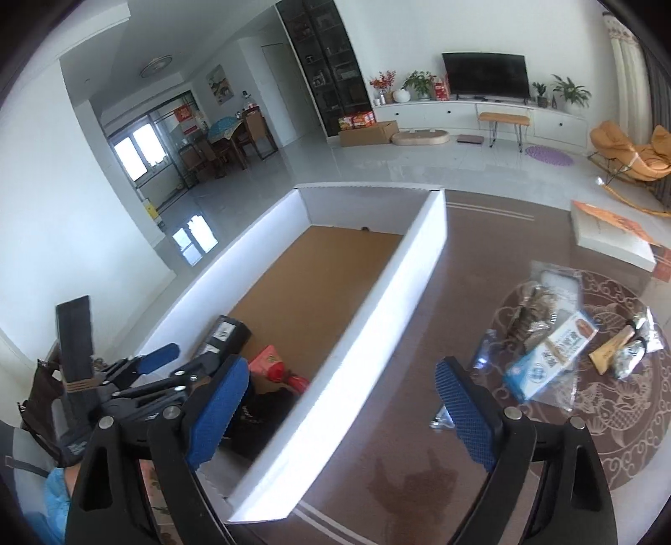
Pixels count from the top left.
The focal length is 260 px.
**Answer this for the image: the black box at column 224, row 333 closer to the camera than the dark round table at column 419, row 419?
a) Yes
b) No**
b

**What's the range from the camera to the surface at column 308, row 332?
a) 18.8 cm
b) 69.3 cm
c) 36.1 cm
d) 133.0 cm**
c

**How far does the camera sit from the surface at column 266, row 172?
a) 162.6 cm
b) 307.5 cm**
b

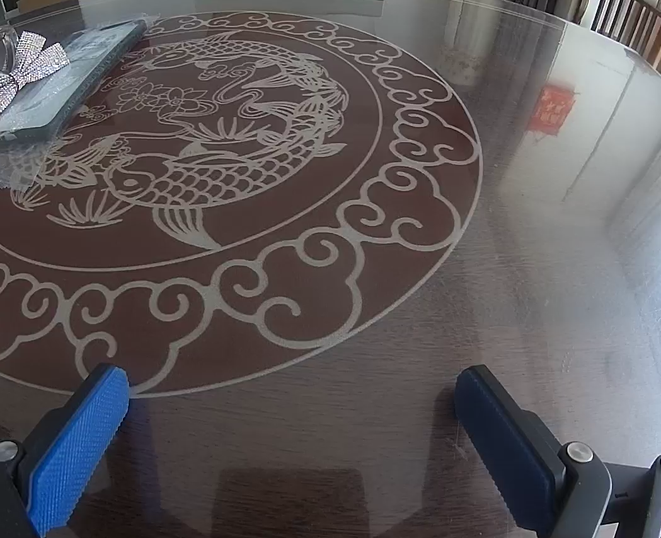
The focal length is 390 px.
**Answer this for the image: the surface at column 336, row 380 closer to the camera than the surface at column 82, row 217?
a) Yes
b) No**
a

**What's the range from the camera to the bow clip at column 15, row 82?
a) 17.5 cm
b) 36.5 cm**
a

**How far does the camera sit from the surface at column 167, row 431?
a) 10.4 cm
b) 18.4 cm**
a

